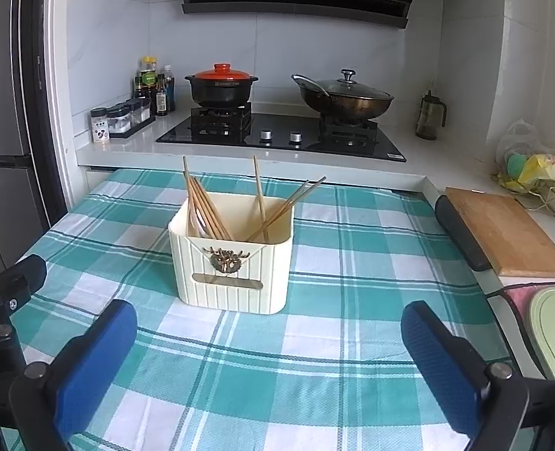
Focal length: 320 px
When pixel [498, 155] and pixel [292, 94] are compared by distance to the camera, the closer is pixel [498, 155].
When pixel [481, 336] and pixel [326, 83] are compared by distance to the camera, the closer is pixel [481, 336].
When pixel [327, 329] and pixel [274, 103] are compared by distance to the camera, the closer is pixel [327, 329].
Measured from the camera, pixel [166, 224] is sixty-four centimetres away.
